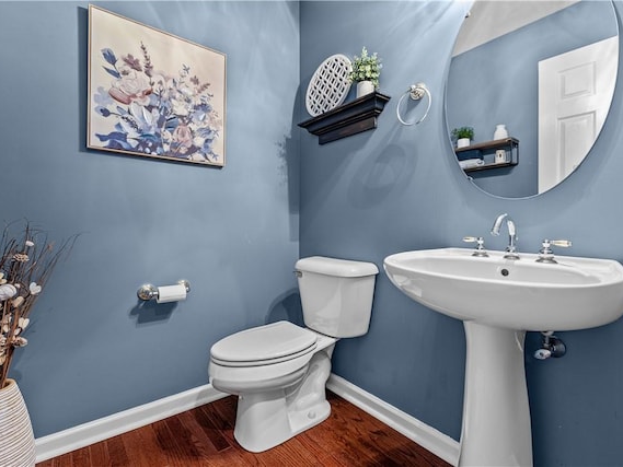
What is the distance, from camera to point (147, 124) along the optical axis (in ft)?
4.98

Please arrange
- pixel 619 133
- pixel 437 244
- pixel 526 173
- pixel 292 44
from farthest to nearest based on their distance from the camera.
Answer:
pixel 292 44
pixel 437 244
pixel 526 173
pixel 619 133

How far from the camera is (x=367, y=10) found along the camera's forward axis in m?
1.62

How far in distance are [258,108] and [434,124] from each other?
39.1 inches

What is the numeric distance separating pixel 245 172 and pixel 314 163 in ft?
1.30

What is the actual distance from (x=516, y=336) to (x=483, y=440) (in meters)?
0.32

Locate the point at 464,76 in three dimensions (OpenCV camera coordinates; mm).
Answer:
(572, -587, 1236)

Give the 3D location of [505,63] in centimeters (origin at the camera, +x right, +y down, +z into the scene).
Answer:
(67, -58, 113)

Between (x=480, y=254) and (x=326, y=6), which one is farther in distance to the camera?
(x=326, y=6)

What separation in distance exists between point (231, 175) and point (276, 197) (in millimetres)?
299

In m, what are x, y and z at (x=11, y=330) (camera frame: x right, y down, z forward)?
(-0.92, 0.30, 1.06)

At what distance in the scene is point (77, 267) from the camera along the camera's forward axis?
1.39 meters

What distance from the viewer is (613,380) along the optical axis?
914 mm

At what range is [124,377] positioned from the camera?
4.95ft

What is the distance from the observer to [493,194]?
1154 millimetres

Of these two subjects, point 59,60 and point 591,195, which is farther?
point 59,60

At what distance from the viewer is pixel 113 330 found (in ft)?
4.85

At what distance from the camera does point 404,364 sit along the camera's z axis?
147 centimetres

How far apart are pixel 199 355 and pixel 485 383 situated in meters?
1.32

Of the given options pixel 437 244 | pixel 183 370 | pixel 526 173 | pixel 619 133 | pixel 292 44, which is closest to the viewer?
pixel 619 133

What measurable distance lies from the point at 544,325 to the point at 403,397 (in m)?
0.92

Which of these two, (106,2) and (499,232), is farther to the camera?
(106,2)

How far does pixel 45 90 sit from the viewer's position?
1.31 m
